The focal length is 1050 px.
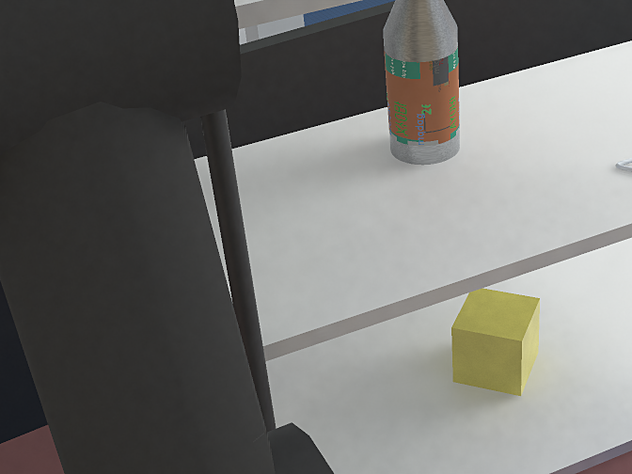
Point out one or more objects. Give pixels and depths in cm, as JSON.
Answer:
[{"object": "block", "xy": [496, 340], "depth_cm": 78.9}]

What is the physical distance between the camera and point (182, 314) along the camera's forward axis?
394 millimetres

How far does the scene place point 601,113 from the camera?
771 millimetres

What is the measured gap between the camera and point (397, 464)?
2.506 feet

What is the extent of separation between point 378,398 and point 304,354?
0.09m

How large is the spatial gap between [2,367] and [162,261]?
665 mm

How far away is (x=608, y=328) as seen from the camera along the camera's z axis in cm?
86.6

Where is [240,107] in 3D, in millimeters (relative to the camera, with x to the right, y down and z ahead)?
(-71, -121, 987)

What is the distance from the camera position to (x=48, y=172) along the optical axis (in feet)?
1.21

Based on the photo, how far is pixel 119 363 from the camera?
15.21 inches

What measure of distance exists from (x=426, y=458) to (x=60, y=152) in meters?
0.47

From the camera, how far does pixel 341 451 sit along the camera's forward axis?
2.558 feet

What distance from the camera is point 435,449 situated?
2.534 ft

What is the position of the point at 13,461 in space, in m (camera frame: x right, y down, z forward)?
(-0.234, 0.174, 0.822)

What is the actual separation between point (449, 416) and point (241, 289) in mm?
307
